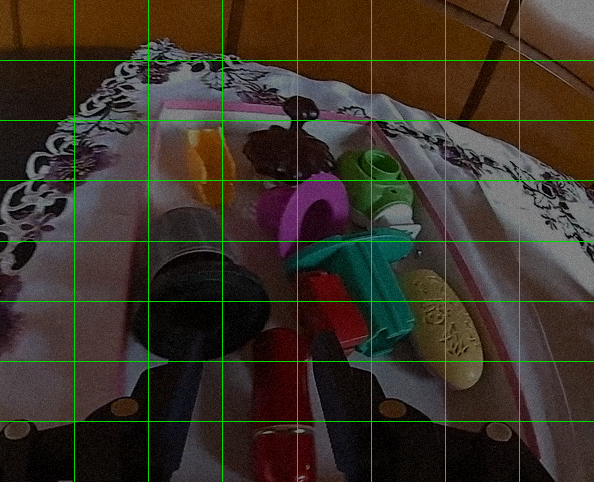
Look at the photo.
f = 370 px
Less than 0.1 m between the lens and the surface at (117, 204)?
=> No.
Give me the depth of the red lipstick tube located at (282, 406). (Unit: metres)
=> The distance between the camera and the red lipstick tube located at (282, 406) comes out to 0.133 m.
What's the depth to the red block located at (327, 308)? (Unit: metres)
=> In camera coordinates, the red block located at (327, 308) has a depth of 0.161 m.
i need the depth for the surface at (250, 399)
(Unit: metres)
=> From the look of it, the surface at (250, 399) is 0.156 m from the camera.
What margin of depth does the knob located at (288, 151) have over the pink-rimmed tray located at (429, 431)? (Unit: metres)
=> From the camera, the knob located at (288, 151) is more distant than the pink-rimmed tray located at (429, 431) by 0.164 m.
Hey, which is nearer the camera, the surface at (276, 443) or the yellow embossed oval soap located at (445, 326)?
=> Comparing the surface at (276, 443) with the yellow embossed oval soap located at (445, 326), the nearer to the camera is the surface at (276, 443).
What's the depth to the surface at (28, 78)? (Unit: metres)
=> From the look of it, the surface at (28, 78) is 0.329 m from the camera.
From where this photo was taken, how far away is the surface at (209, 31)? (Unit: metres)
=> The depth of the surface at (209, 31) is 0.449 m.
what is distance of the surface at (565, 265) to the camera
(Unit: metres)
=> Relative to the camera, the surface at (565, 265) sits at a depth of 0.323 m.
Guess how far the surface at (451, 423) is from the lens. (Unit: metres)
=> Along the camera's viewing axis, the surface at (451, 423) is 0.167 m out.
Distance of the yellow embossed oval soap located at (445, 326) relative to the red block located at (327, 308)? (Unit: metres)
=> The distance of the red block located at (327, 308) from the yellow embossed oval soap located at (445, 326) is about 0.069 m.
